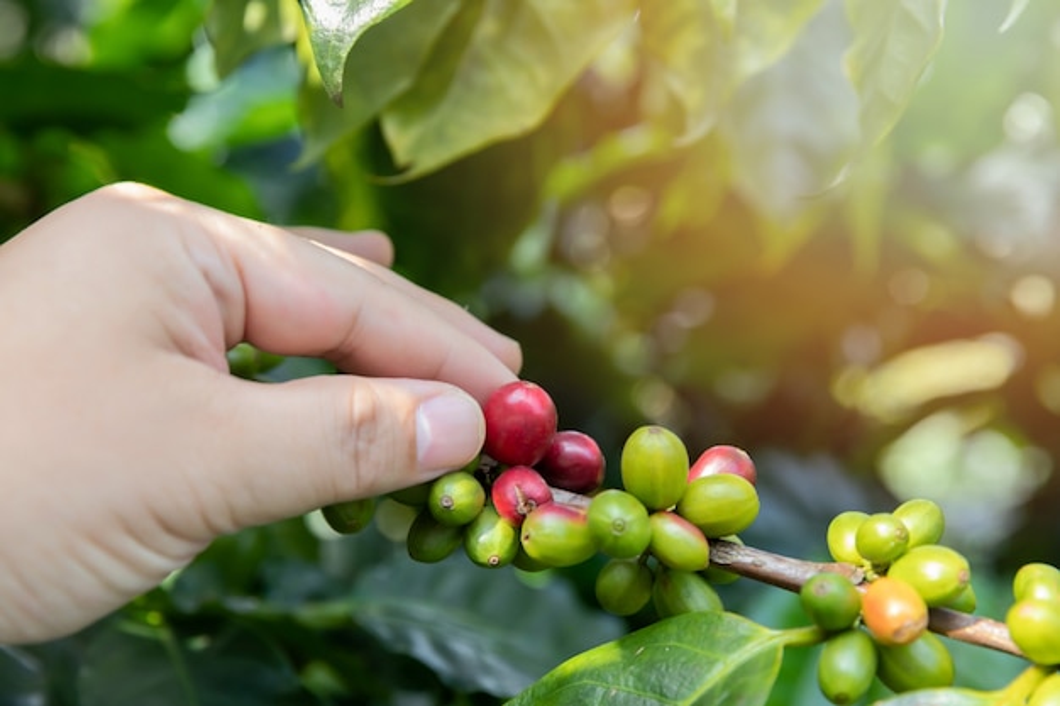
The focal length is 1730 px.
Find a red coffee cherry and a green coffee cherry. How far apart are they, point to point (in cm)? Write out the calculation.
Red coffee cherry: at (518, 424), depth ~ 33.8 cm
Green coffee cherry: at (933, 573), depth ~ 30.9 cm
Gap in the image plane ~ 7.9 cm
Depth gap = 33.8 - 30.9 = 2.9 cm
Distance = sqrt(gap in the image plane**2 + depth gap**2) = sqrt(7.9**2 + 2.9**2) = 8.4 cm
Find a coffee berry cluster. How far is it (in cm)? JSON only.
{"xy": [574, 507], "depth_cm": 33.7}
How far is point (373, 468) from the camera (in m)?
0.33
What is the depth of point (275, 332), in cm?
33.9
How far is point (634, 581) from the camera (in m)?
0.33
